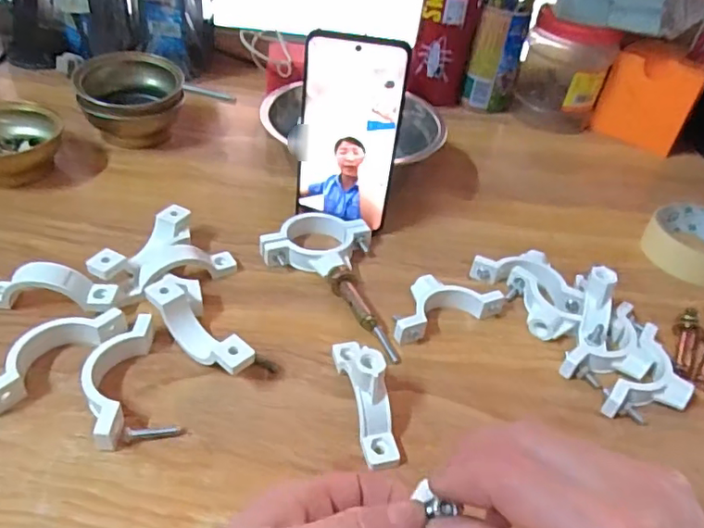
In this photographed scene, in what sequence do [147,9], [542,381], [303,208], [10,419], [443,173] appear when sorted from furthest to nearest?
[147,9]
[443,173]
[303,208]
[542,381]
[10,419]

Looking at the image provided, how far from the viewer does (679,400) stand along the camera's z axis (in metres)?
0.369

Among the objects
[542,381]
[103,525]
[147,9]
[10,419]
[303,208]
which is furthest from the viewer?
[147,9]

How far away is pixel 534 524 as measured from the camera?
18.0cm

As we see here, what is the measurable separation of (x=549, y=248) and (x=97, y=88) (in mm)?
464

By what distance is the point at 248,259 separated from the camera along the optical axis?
17.76 inches

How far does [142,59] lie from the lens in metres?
0.569

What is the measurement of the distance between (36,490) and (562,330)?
1.123 feet

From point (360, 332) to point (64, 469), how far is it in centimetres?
19.6

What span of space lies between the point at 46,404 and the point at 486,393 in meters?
0.269

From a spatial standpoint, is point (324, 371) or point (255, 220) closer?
point (324, 371)

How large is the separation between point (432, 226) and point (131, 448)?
1.012 ft

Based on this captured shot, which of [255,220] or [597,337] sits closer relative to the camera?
[597,337]

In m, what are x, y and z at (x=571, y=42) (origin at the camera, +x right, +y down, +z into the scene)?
(0.259, -0.262, 0.674)

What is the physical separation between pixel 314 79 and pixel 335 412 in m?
0.238

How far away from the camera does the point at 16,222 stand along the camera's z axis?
0.458 m

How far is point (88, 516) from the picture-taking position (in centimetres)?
28.5

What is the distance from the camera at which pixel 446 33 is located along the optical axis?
65.3 cm

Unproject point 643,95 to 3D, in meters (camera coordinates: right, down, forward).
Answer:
(0.335, -0.193, 0.656)

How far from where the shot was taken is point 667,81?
635mm

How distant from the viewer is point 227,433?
329mm

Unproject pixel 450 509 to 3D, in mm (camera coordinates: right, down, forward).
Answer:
(38, 94, 218)

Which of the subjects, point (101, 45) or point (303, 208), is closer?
point (303, 208)
